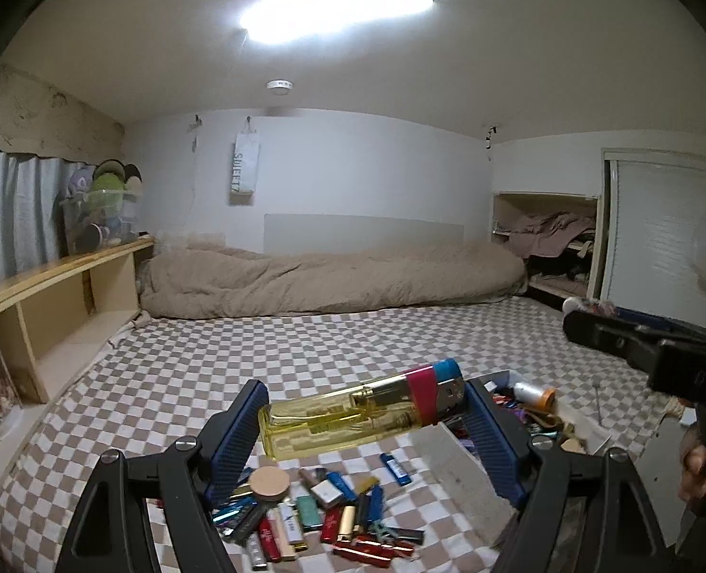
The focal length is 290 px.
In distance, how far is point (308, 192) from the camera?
1423 millimetres

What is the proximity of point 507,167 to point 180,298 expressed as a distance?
190.7cm

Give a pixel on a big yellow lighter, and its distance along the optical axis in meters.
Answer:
[359,415], 0.096 meters

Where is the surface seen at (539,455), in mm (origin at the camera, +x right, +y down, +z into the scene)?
(50, 44, 57)

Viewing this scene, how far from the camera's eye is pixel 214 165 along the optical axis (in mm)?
1256

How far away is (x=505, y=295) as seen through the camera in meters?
1.44

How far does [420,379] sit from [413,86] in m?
1.29

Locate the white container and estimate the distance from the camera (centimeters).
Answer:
(460, 475), 35.1 centimeters

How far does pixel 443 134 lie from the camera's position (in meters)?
1.54

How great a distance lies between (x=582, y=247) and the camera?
1.09 m

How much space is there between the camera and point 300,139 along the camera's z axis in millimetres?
1344

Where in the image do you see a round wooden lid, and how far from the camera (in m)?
(269, 485), 0.371 m

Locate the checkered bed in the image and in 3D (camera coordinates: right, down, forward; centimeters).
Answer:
[269,351], at (-26.5, 20.2, 88.2)

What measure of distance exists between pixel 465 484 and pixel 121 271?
4.332ft

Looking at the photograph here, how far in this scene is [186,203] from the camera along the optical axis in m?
1.26

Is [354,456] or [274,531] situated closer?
[274,531]

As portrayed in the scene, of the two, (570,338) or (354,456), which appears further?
(354,456)

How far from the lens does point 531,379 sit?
0.71 meters

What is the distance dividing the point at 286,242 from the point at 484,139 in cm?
138.9

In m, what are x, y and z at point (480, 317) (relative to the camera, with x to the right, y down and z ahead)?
(0.565, 0.134, 1.214)

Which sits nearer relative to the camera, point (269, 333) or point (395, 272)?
point (269, 333)
